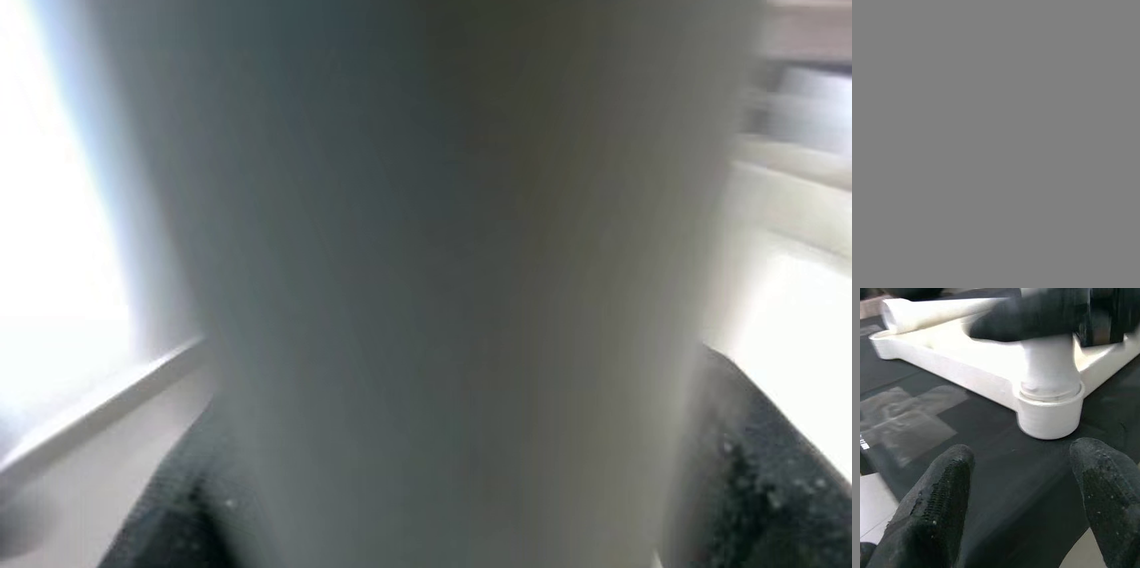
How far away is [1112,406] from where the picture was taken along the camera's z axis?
210 millimetres

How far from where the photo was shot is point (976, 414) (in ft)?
0.752

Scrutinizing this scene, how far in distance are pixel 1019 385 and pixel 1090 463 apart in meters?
0.113

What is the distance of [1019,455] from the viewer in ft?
0.594

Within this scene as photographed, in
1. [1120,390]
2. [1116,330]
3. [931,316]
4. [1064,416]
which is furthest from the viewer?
[931,316]

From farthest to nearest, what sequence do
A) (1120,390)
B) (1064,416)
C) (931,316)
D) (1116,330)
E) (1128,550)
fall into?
(931,316), (1120,390), (1064,416), (1116,330), (1128,550)

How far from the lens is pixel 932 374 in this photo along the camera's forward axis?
316 millimetres

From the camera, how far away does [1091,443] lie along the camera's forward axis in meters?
0.085

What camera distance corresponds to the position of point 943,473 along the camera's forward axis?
0.247ft

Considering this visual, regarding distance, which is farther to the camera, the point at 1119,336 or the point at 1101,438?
the point at 1101,438

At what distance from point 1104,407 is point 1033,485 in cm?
10.5

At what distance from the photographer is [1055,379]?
0.512 ft

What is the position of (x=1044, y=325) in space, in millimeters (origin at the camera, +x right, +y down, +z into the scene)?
(23, -52, 118)

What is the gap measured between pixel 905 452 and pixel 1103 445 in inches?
6.44

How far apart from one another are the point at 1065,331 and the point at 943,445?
0.423 ft

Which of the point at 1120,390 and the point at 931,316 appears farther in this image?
the point at 931,316

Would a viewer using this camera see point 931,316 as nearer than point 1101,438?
No

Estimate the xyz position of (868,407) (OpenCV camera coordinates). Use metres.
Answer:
(-0.147, -0.023, 0.264)

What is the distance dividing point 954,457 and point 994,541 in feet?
0.246

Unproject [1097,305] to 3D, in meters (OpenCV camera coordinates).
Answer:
(0.046, -0.057, 0.107)

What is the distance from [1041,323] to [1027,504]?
10.8cm

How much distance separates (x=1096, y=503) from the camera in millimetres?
74

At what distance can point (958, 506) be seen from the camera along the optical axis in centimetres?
7.7
